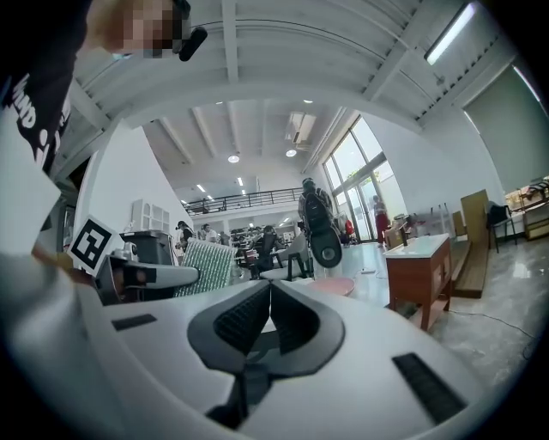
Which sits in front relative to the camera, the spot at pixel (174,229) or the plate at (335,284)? The plate at (335,284)
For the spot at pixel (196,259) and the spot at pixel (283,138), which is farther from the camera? The spot at pixel (283,138)
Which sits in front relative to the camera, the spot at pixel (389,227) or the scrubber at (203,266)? The scrubber at (203,266)
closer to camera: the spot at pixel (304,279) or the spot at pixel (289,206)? The spot at pixel (304,279)
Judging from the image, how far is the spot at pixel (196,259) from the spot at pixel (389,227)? Around 14.9 ft
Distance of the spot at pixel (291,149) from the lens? Around 21.1 ft
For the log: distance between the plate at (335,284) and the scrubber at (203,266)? Around 2.0 ft
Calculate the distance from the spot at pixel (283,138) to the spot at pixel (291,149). Around 2.3 ft
